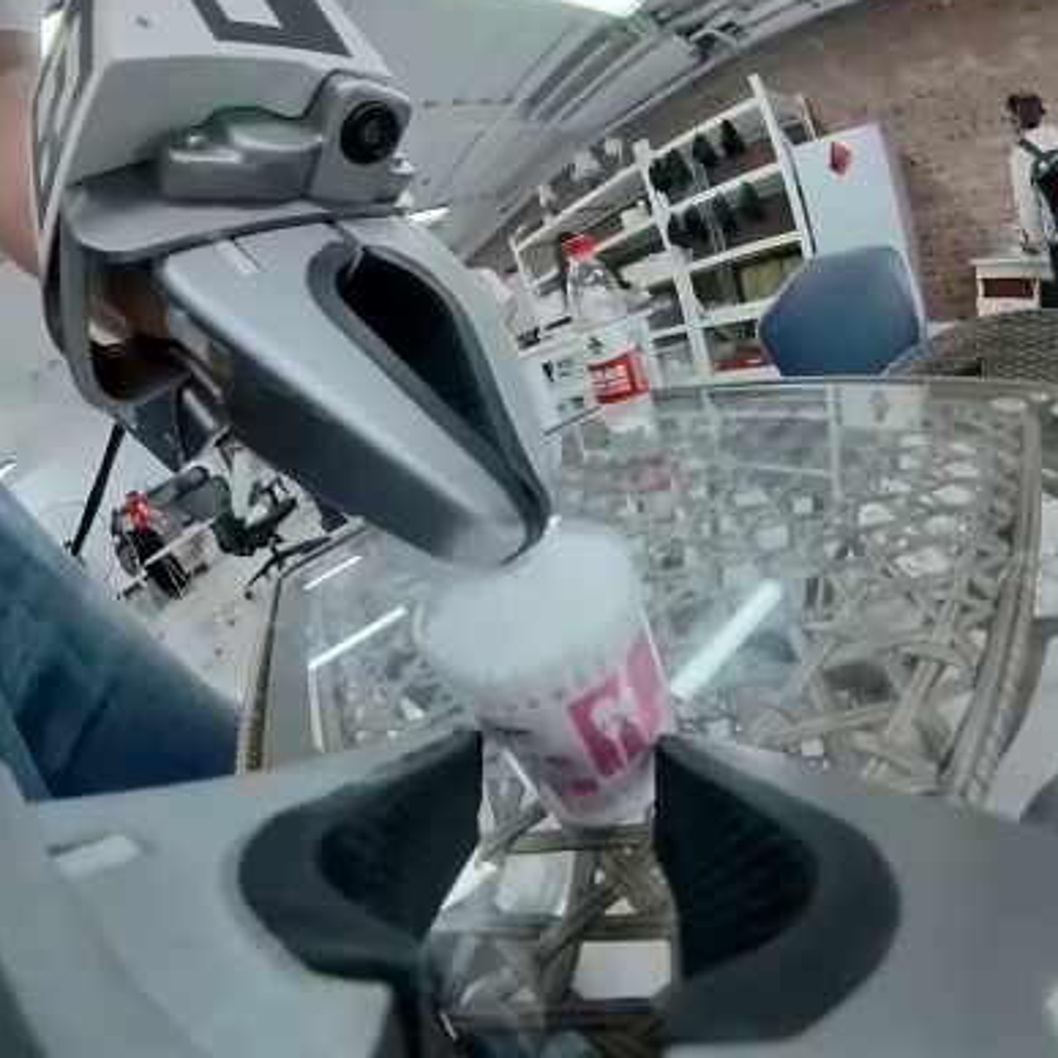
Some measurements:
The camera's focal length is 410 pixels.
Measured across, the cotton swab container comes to 4.4 cm.
